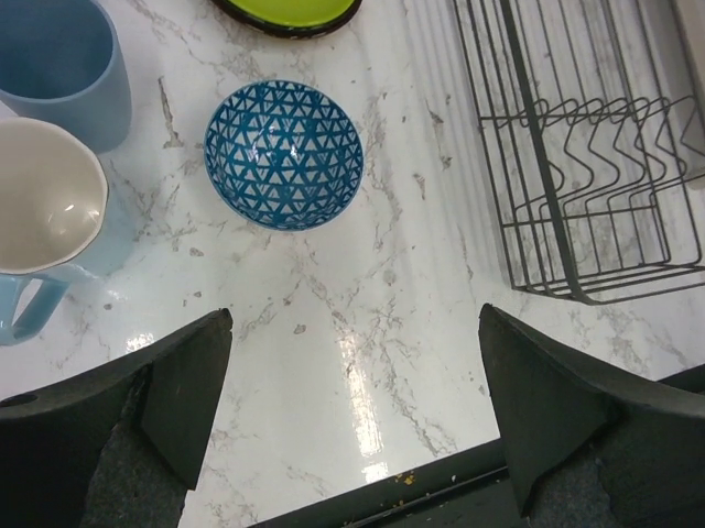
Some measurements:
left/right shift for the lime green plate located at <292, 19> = left 54 millimetres
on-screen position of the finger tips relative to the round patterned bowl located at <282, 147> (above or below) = below
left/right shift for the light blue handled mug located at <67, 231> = left 215 millimetres
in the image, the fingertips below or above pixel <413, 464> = above
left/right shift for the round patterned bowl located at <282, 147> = left 62 millimetres
